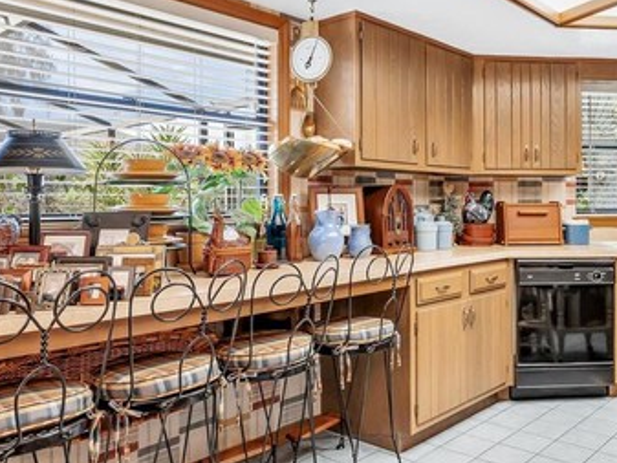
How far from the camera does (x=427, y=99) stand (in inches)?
139

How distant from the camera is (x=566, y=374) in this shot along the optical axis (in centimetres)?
340

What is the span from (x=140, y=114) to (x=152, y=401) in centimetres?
139

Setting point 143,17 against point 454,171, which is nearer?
point 143,17

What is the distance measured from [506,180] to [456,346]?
161 centimetres

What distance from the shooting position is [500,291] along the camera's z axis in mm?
3367

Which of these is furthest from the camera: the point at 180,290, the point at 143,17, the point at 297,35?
the point at 297,35

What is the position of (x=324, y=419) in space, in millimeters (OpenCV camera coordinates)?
(103, 1000, 3089)

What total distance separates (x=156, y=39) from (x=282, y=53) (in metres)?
0.70

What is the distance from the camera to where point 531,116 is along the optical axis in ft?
12.5

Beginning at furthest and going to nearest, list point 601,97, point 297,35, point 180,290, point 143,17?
point 601,97 > point 297,35 > point 143,17 > point 180,290

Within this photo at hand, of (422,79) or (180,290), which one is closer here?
(180,290)

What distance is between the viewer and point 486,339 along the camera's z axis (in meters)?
3.28

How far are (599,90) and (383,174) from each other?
6.22ft

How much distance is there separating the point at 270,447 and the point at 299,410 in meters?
0.30

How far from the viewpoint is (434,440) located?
2990mm

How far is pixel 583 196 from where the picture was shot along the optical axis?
4.15m

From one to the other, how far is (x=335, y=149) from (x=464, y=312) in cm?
118

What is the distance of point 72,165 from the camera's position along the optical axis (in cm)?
217

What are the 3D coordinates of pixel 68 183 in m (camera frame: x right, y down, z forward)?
(-0.97, -0.20, 2.62)

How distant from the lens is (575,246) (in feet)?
12.2

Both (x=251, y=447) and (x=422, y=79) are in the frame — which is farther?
(x=422, y=79)

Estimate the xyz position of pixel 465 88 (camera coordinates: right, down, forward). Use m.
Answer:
(1.08, -0.98, 3.80)
